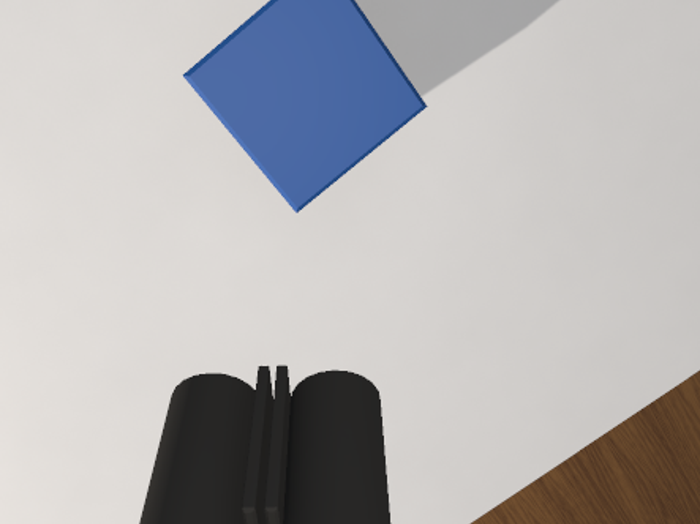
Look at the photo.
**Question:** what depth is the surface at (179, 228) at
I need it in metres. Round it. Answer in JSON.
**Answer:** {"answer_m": 0.24}

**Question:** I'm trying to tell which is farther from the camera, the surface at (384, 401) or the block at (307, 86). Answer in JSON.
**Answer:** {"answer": "surface at (384, 401)"}

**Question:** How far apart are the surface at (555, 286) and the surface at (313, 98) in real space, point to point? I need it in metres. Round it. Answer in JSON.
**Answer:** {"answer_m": 0.14}

